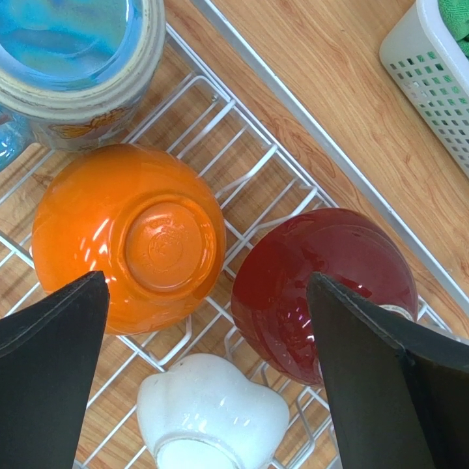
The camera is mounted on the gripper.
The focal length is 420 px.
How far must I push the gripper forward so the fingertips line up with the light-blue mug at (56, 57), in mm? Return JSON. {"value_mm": 71}
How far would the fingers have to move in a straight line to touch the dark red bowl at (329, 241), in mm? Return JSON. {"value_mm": 113}
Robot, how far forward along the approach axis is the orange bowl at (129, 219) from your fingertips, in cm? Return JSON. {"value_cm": 5.1}
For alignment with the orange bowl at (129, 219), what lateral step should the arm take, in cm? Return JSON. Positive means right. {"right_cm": -3.8}
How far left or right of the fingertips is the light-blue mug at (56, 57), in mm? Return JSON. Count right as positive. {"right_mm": -58}
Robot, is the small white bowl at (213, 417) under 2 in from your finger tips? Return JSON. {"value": false}
